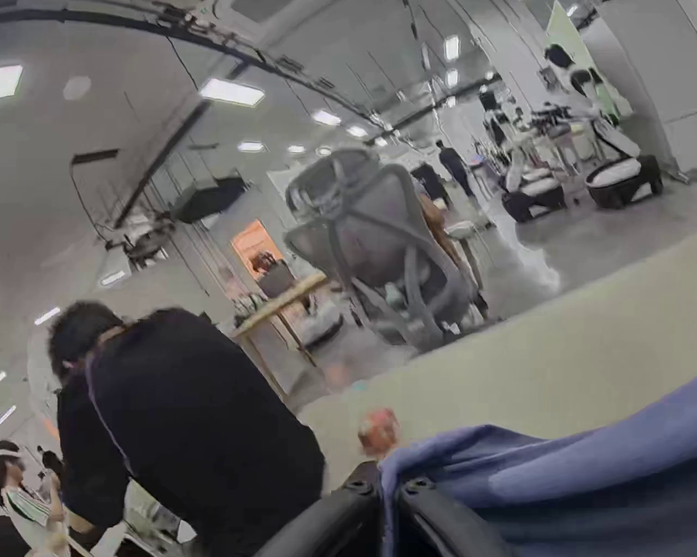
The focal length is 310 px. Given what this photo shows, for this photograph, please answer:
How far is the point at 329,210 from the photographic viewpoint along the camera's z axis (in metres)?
0.974

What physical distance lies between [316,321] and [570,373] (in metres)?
2.626

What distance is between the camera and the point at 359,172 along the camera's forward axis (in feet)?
3.095

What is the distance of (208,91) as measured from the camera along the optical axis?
2.892 metres

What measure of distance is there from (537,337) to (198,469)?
0.729 metres

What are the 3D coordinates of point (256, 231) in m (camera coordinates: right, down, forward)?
(-1.802, -0.955, 5.955)

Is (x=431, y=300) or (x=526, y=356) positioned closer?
(x=526, y=356)

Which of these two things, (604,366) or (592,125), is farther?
(592,125)

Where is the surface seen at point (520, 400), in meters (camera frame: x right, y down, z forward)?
(0.308, 0.210, 0.468)

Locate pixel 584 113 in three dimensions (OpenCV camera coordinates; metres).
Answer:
(1.686, -1.358, 1.708)

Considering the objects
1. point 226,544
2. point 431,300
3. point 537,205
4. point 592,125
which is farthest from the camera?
point 537,205

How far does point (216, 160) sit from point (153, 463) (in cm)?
638.9

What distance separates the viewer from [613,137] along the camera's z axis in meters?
1.673

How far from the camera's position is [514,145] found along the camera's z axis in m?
2.554

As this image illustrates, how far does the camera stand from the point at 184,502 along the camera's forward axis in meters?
0.385

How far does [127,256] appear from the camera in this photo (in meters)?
5.096

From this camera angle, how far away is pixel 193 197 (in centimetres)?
497.6

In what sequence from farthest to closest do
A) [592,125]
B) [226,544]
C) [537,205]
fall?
[537,205]
[592,125]
[226,544]

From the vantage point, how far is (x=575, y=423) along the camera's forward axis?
1.139 feet

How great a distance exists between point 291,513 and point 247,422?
0.639 feet

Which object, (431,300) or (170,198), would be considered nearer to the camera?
(431,300)

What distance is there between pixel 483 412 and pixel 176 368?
0.574 meters

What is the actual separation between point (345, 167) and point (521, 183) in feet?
8.722
